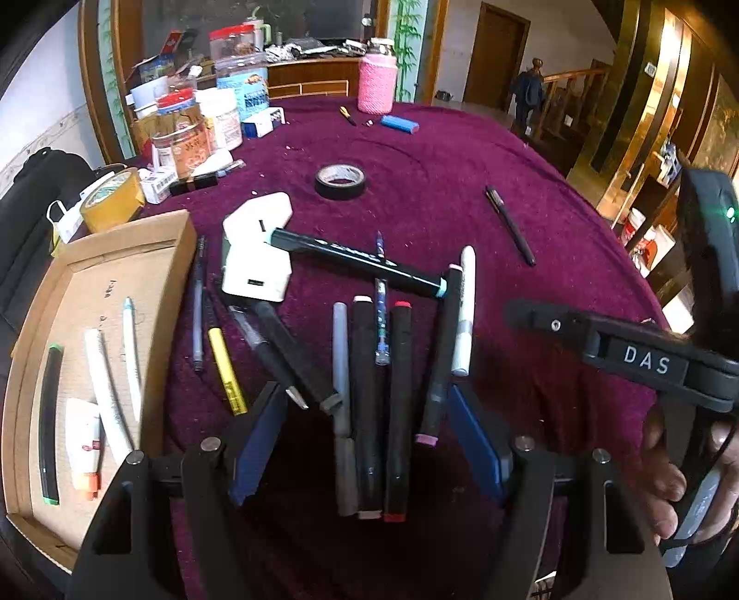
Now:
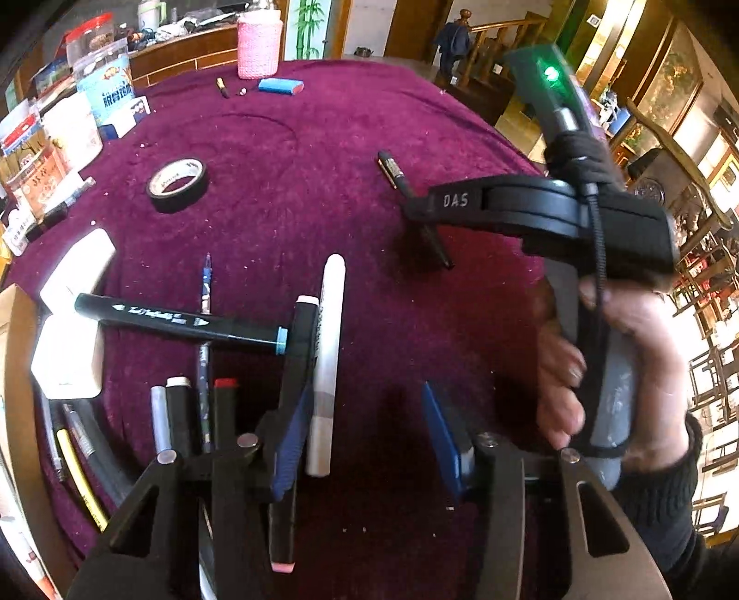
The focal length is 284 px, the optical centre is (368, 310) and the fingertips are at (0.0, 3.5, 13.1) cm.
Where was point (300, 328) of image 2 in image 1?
[453, 282]
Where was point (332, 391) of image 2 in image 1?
[471, 321]
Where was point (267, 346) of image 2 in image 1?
[433, 288]
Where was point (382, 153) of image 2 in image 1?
[488, 187]
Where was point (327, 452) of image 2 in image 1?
[468, 358]
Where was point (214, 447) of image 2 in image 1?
[389, 346]
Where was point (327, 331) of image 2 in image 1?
[467, 287]
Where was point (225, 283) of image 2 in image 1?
[391, 252]
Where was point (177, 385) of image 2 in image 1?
[367, 301]
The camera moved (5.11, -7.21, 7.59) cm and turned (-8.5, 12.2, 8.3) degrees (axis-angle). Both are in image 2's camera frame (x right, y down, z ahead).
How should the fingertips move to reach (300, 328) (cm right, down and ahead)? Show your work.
Match in image 1: (453, 282)
Lens distortion: small
Without the rotation = (453, 282) rotated by (8.5, -12.2, -8.3) degrees = (384, 233)
Shift in y = 233 - 328 = -95 px
Pixels from centre = 233 - 310 = -77 px
Depth = (focal length * move down - pixels from centre * move ahead) / shift = (284 * (-7.21) - (-77) * 7.59) / (-95) = (-2047.64 - (-584.43)) / (-95) = -1463.21 / (-95) = 15.4 cm
Right of the camera = (x - centre x) * depth / focal length = (300 - 368) * 15.4 / 284 = -3.7 cm
Down from the camera = (y - centre y) * depth / focal length = (328 - 310) * 15.4 / 284 = 1.0 cm
Offset = (right, down, depth) - fingertips = (-3.7, 1.0, 15.4) - (0.0, 3.5, 13.1) = (-3.7, -2.5, 2.3) cm
Would the fingertips close on that exact spot? no
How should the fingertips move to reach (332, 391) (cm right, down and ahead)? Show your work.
Match in image 1: (471, 321)
Lens distortion: small
Without the rotation = (471, 321) rotated by (8.5, -12.2, -8.3) degrees = (405, 269)
Shift in y = 269 - 391 = -122 px
Pixels from centre = 269 - 310 = -41 px
Depth = (focal length * move down - pixels from centre * move ahead) / shift = (284 * (-7.21) - (-41) * 7.59) / (-122) = (-2047.64 - (-311.19)) / (-122) = -1736.45 / (-122) = 14.2 cm
Right of the camera = (x - centre x) * depth / focal length = (332 - 368) * 14.2 / 284 = -1.8 cm
Down from the camera = (y - centre y) * depth / focal length = (391 - 310) * 14.2 / 284 = 4.0 cm
Offset = (right, down, depth) - fingertips = (-1.8, 4.0, 14.2) - (0.0, 3.5, 13.1) = (-1.8, 0.5, 1.1) cm
Would the fingertips close on that exact spot? maybe
